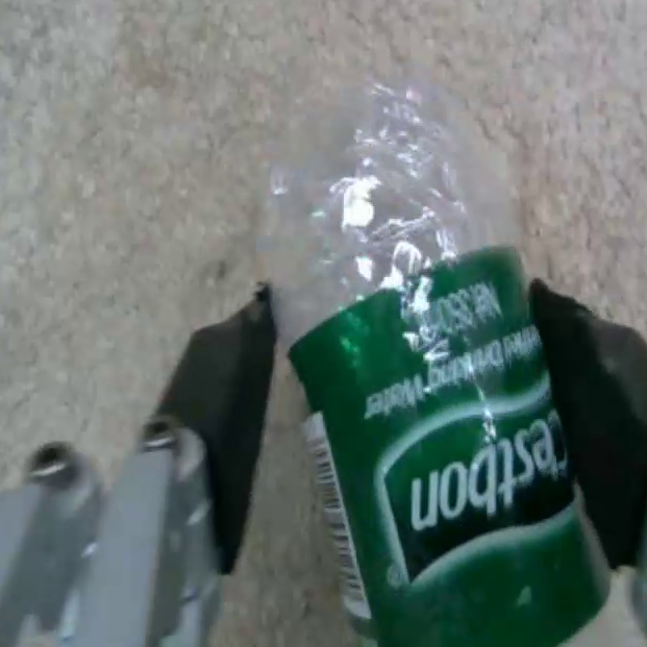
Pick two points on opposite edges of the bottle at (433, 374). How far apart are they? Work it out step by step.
Actual size ≈ 5.1 cm
Opposite edges: (311, 406), (541, 347)
Size in the image = sqrt((541 - 311)^2 + (406 - 347)^2) = 237 px
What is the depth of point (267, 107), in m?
0.157
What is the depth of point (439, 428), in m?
0.101
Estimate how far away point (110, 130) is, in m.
0.151
